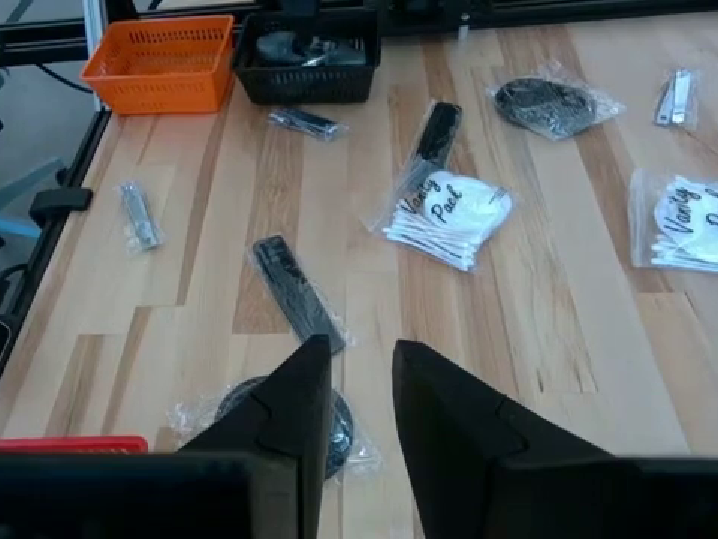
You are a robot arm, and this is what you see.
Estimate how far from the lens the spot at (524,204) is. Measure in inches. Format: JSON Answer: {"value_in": 17.4}
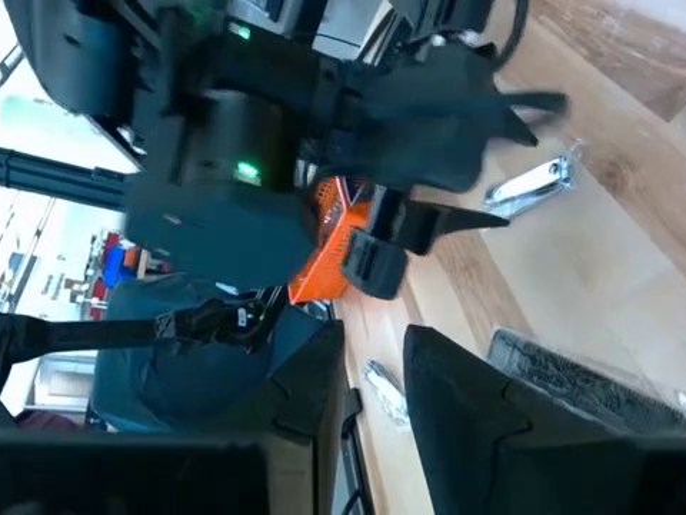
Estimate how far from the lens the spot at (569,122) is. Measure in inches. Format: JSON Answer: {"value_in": 11.8}
